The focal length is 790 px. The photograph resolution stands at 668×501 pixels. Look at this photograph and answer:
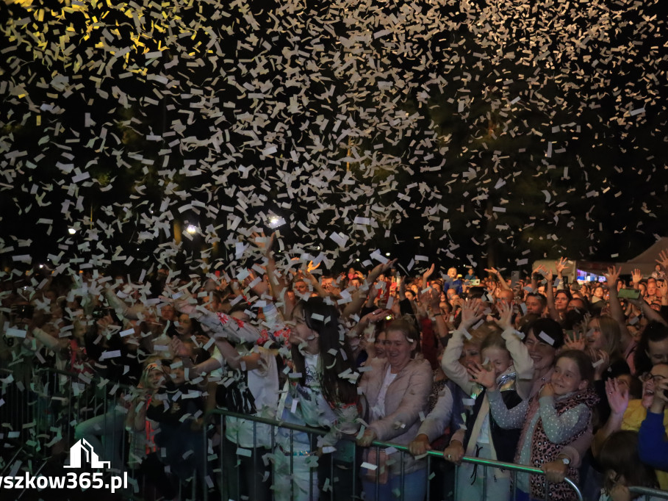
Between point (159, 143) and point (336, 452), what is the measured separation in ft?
46.9

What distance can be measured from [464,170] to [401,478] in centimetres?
2192

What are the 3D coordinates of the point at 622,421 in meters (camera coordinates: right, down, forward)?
(1.73, 1.03, 4.75)

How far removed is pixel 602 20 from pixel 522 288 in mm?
4037

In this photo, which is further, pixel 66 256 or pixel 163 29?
pixel 66 256

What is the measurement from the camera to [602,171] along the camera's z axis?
2804 centimetres

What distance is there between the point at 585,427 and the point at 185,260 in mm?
14558

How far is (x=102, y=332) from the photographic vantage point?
26.1 feet

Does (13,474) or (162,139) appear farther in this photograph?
(162,139)

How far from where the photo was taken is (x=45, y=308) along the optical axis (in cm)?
878

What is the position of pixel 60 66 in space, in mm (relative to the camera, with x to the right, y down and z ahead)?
(-5426, -3654, 15824)

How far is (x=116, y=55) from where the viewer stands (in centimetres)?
1389

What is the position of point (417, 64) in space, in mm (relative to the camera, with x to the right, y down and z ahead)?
(2020, -4490, 19120)

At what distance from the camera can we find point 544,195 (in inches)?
1040

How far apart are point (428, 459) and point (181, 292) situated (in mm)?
2829

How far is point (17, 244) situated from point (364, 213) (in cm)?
858

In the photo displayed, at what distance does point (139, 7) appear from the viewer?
9392 mm

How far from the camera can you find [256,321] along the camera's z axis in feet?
25.0

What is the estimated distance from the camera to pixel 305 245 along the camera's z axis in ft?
58.5

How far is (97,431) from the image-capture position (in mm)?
6807

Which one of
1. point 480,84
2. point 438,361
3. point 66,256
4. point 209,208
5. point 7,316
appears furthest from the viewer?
point 480,84

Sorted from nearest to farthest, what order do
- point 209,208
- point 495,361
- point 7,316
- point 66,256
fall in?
point 495,361, point 7,316, point 209,208, point 66,256

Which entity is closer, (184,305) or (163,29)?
(184,305)
